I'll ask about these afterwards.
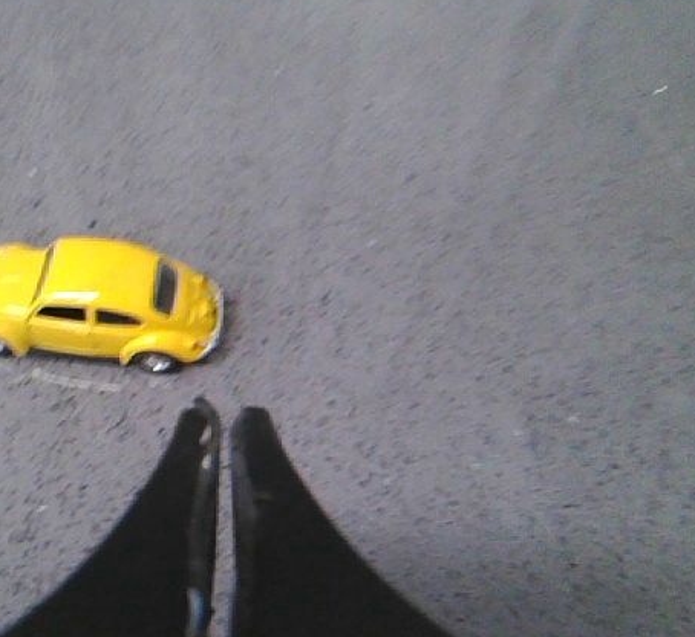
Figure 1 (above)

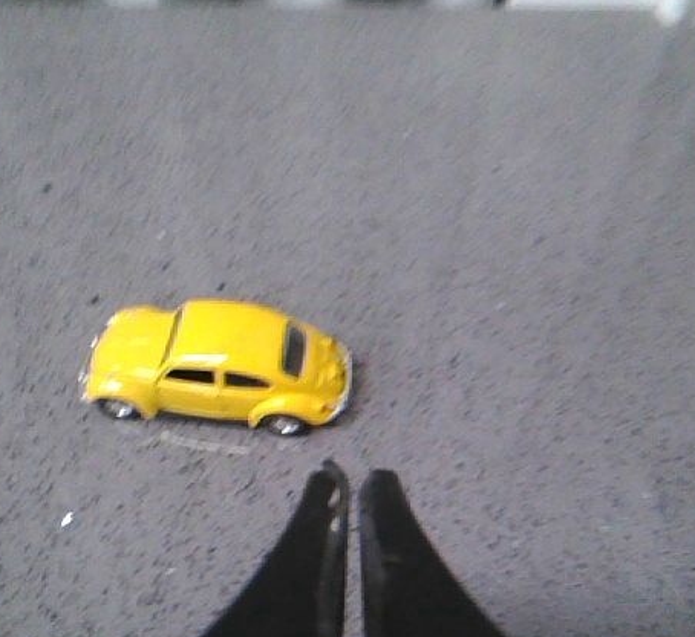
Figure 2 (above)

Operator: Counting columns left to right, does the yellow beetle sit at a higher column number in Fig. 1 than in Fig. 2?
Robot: no
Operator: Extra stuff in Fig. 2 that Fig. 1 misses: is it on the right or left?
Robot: left
